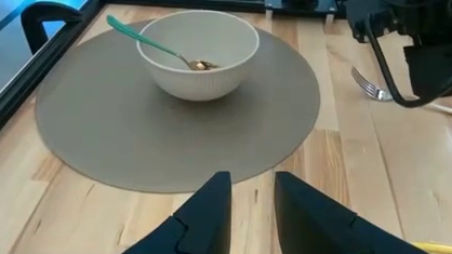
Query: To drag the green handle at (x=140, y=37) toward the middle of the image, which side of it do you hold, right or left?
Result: right
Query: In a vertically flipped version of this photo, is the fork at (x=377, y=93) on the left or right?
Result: right
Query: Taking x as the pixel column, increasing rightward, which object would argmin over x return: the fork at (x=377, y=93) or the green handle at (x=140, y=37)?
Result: the green handle
